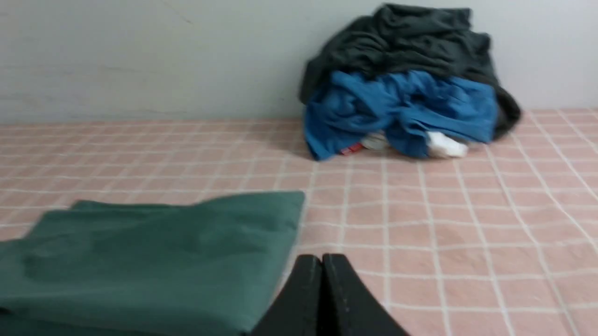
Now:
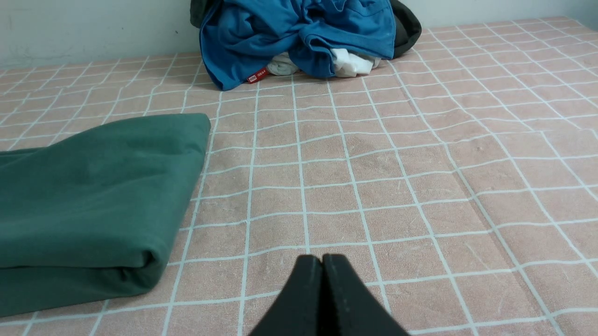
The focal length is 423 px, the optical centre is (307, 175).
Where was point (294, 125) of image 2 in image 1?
[383, 205]
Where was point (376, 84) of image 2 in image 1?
[469, 168]
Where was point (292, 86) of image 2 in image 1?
[384, 161]
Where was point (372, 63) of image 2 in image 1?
[466, 147]
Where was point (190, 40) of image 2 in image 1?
[293, 107]
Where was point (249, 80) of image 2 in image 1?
[343, 152]
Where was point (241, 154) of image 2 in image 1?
[330, 230]
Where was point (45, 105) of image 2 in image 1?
[164, 160]
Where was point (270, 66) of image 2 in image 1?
[364, 140]
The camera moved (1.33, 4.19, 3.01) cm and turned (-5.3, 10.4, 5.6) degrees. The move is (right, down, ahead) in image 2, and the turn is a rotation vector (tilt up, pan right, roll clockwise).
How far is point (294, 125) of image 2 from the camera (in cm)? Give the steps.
Same point in image 1: (383, 205)
Lens distortion: small
Without the rotation = (383, 205) rotated by (5.3, -10.4, -5.6) degrees = (306, 162)
Parallax in y = 162 - 125 = 37 px
Pixels from centre = 162 - 175 = -13 px
Depth = (focal length * move down - pixels from centre * move ahead) / parallax = (423 * 4.19 - (-13) * 3.01) / 37 = (1772.37 - (-39.13)) / 37 = 1811.5 / 37 = 49.0 cm
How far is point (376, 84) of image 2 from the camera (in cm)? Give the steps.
Same point in image 1: (469, 168)
Lens distortion: small
Without the rotation = (469, 168) rotated by (5.3, -10.4, -5.6) degrees = (383, 118)
Parallax in y = 118 - 84 = 34 px
Pixels from centre = 118 - 175 = -57 px
Depth = (focal length * move down - pixels from centre * move ahead) / parallax = (423 * 4.19 - (-57) * 3.01) / 34 = (1772.37 - (-171.57)) / 34 = 1943.94 / 34 = 57.2 cm
